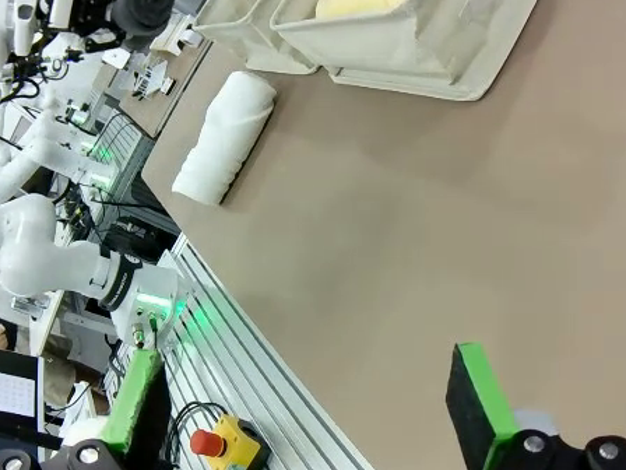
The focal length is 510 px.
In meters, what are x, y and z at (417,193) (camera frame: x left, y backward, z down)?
(-0.099, -0.473, -0.039)

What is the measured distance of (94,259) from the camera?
0.993 meters

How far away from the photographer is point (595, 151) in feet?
1.124

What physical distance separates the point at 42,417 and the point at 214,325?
0.614m

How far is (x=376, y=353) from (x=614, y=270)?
0.705 ft

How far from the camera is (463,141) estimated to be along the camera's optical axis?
0.451 m

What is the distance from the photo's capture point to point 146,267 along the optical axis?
1090mm

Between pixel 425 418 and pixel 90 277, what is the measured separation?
0.829 metres

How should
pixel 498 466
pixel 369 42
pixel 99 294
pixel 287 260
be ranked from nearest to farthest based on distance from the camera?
1. pixel 498 466
2. pixel 369 42
3. pixel 287 260
4. pixel 99 294

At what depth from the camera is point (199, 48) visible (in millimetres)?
2125

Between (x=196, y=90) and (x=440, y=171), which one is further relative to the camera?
(x=196, y=90)

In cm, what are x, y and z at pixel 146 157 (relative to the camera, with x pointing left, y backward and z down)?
(73.9, -213.7, -34.3)

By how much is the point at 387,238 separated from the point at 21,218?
740 millimetres

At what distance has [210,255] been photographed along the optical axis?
0.742 metres

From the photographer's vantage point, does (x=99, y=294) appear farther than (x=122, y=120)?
No

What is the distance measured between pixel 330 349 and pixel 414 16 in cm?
31.2

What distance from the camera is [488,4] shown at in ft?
1.352

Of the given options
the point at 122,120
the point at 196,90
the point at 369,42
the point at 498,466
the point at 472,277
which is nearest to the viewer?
the point at 498,466

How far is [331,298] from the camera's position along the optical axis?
504 mm

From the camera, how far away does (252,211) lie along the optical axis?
0.695 metres

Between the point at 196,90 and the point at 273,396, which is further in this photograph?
the point at 196,90

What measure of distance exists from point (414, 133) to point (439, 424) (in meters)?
0.291

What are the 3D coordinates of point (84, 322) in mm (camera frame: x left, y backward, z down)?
(1138, -2317, 435)
